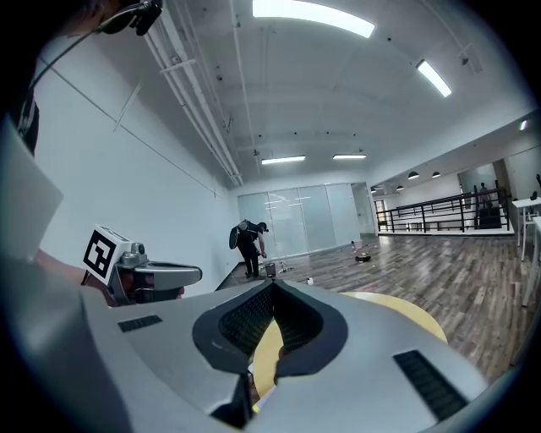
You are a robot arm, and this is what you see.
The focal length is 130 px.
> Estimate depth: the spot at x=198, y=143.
around 2.189 meters
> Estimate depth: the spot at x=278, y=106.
around 2.351 meters
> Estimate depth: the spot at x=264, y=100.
around 2.149 meters
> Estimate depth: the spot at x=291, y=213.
around 4.338 meters
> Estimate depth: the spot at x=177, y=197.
around 1.543 meters
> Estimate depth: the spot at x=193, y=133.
around 1.992 meters
